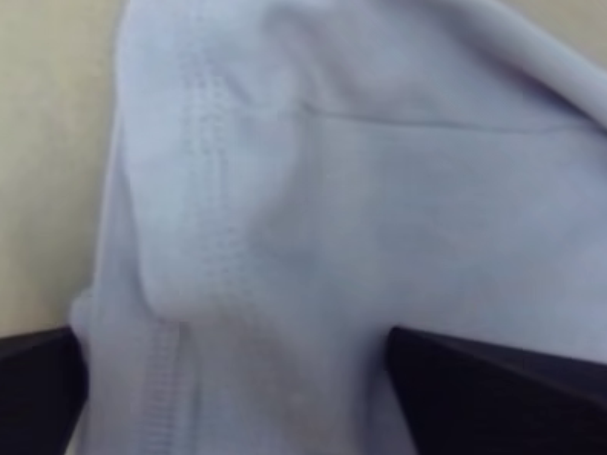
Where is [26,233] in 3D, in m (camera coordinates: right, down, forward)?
(-0.063, 0.002, 0.109)

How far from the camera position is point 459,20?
11.4 cm

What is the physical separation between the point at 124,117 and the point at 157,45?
0.056 ft

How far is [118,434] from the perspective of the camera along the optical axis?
0.317 feet

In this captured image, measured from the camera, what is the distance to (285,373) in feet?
0.320

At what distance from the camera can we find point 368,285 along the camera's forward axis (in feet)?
0.373

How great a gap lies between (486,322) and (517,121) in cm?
4.9

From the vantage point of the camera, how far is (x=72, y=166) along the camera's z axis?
11.2 centimetres

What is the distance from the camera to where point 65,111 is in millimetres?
112

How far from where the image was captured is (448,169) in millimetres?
119

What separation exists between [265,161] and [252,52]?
0.023m

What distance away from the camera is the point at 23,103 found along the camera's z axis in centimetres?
10.9

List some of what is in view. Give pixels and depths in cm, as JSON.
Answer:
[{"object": "shirt", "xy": [462, 196], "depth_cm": 12.0}]

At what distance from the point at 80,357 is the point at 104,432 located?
1.7cm

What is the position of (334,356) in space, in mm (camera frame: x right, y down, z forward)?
(7, 26, 106)

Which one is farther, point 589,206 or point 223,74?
point 589,206

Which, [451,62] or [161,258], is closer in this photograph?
[161,258]
